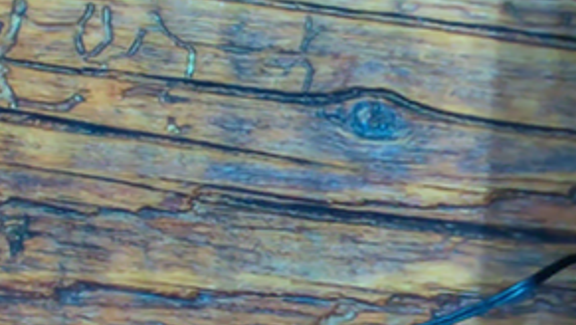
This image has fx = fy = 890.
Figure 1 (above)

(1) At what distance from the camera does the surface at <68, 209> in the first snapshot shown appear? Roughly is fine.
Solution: 17 in
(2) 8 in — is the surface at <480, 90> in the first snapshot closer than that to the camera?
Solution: no
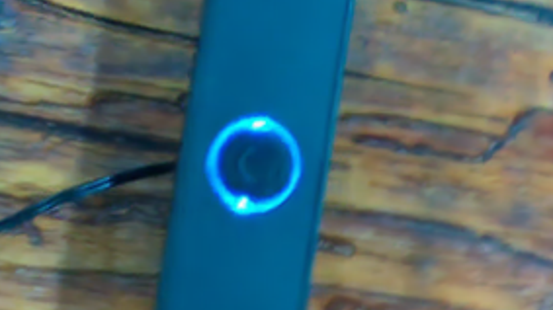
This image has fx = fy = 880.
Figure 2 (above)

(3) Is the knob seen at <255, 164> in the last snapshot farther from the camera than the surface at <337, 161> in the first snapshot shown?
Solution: no
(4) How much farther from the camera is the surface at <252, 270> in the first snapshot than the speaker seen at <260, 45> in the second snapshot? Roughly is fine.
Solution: 3 in
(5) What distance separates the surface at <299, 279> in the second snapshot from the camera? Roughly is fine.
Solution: 14 in
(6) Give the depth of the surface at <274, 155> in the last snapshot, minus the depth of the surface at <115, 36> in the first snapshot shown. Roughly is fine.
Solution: -3 in
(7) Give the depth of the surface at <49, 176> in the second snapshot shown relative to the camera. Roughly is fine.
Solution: 16 in
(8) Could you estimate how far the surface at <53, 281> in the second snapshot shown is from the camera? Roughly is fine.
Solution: 15 in
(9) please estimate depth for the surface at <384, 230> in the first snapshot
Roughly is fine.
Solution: 17 in
